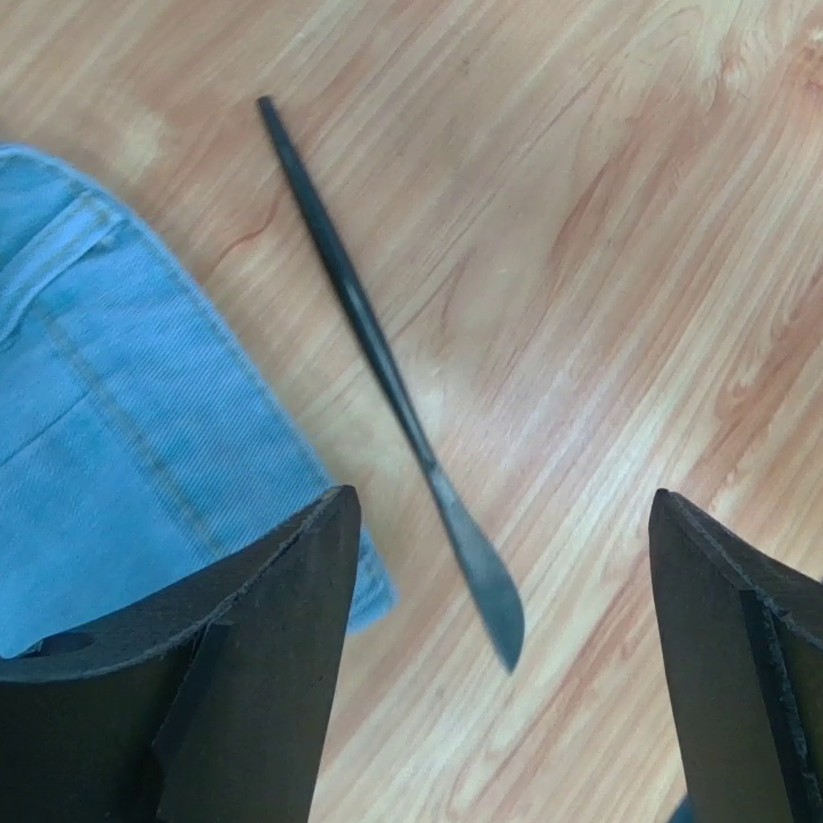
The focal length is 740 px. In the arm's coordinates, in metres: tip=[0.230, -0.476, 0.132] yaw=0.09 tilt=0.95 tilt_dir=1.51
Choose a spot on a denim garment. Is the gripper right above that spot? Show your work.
Denim garment: pixel (53, 449)
Spot straight below the gripper: (439, 489)
Error right in the picture ≈ -0.113 m
Error up in the picture ≈ 0.012 m
Picture right, in the arm's axes = (cos(yaw), sin(yaw)) = (cos(0.09), sin(0.09)) = (0.996, 0.090)
Picture up, in the arm's axes = (-sin(yaw), cos(yaw)) = (-0.090, 0.996)
Move = error right × picture right + error up × picture up = -0.113 × (0.996, 0.090) + 0.012 × (-0.090, 0.996) = (-0.114, 0.002) m
Goal = tip + move = (0.230, -0.476) + (-0.114, 0.002) = (0.116, -0.474) m
Distance to move = √((-0.114)² + 0.002²) = 0.114 m
Lined up (within 0.02 m)? 0.114 ≥ 0.02, so no
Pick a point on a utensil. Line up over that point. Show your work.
Utensil: pixel (489, 581)
Spot straight below the gripper: (439, 489)
Error right in the picture ≈ 0.019 m
Error up in the picture ≈ -0.033 m
Picture right, in the arm's axes = (cos(yaw), sin(yaw)) = (cos(0.09), sin(0.09)) = (0.996, 0.090)
Picture up, in the arm's axes = (-sin(yaw), cos(yaw)) = (-0.090, 0.996)
Move = error right × picture right + error up × picture up = 0.019 × (0.996, 0.090) + (-0.033) × (-0.090, 0.996) = (0.022, -0.031) m
Goal = tip + move = (0.230, -0.476) + (0.022, -0.031) = (0.252, -0.507) m
Distance to move = √(0.022² + (-0.031)²) = 0.038 m
Already lined up (within 0.02 m)? 0.038 ≥ 0.02, so no
